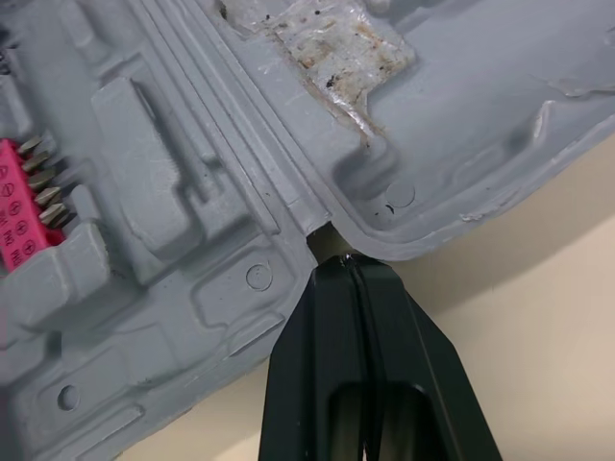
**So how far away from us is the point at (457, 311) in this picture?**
roughly 102 mm

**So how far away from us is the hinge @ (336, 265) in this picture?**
roughly 90 mm

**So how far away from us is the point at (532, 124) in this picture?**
roughly 93 mm

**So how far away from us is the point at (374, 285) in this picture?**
roughly 79 mm

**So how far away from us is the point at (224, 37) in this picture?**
roughly 119 mm

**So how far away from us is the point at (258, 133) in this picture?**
roughly 104 mm

